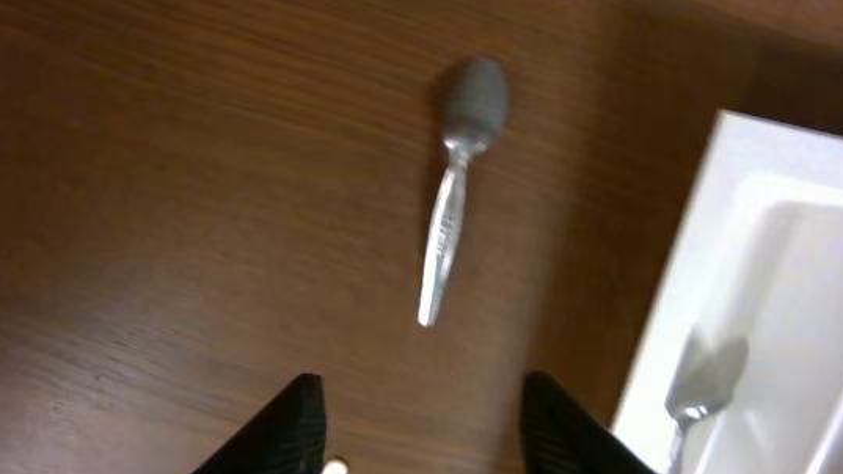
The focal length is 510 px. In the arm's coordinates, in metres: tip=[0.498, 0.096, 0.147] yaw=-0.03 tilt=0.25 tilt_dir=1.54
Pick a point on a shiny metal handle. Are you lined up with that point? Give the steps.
Shiny metal handle: at (448, 211)
Going straight down, the gripper lands at: (425, 222)
Gap right in the picture ≈ 0.011 m
Gap up in the picture ≈ 0.007 m
Picture right, in the arm's axes = (cos(yaw), sin(yaw)) = (cos(-0.03), sin(-0.03)) = (1.000, -0.030)
Picture up, in the arm's axes = (-sin(yaw), cos(yaw)) = (0.030, 1.000)
Move = gap right × picture right + gap up × picture up = 0.011 × (1.000, -0.030) + 0.007 × (0.030, 1.000) = (0.011, 0.007) m
Target = tip + move = (0.498, 0.096) + (0.011, 0.007) = (0.509, 0.103) m
Distance to move = √(0.011² + 0.007²) = 0.013 m
Lined up (within 0.02 m)? 0.013 < 0.02, so yes
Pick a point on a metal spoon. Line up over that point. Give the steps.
Metal spoon: at (479, 94)
Going straight down, the gripper lands at: (425, 222)
Gap right in the picture ≈ 0.023 m
Gap up in the picture ≈ 0.061 m
Picture right, in the arm's axes = (cos(yaw), sin(yaw)) = (cos(-0.03), sin(-0.03)) = (1.000, -0.030)
Picture up, in the arm's axes = (-sin(yaw), cos(yaw)) = (0.030, 1.000)
Move = gap right × picture right + gap up × picture up = 0.023 × (1.000, -0.030) + 0.061 × (0.030, 1.000) = (0.025, 0.060) m
Target = tip + move = (0.498, 0.096) + (0.025, 0.060) = (0.523, 0.156) m
Distance to move = √(0.025² + 0.060²) = 0.065 m
Lined up before moving (within 0.02 m)? 0.065 ≥ 0.02, so no
